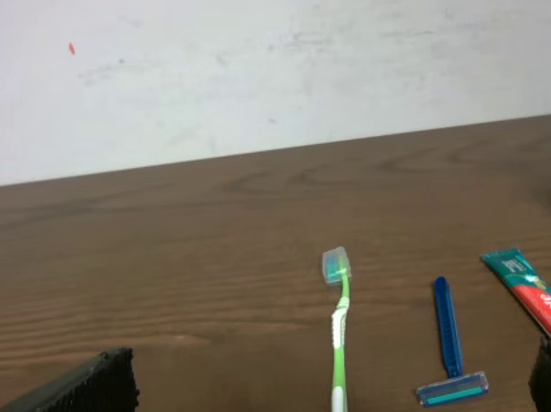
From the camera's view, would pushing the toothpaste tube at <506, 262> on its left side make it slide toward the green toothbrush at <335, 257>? No
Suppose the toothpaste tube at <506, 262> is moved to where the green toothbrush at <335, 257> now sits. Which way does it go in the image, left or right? Left
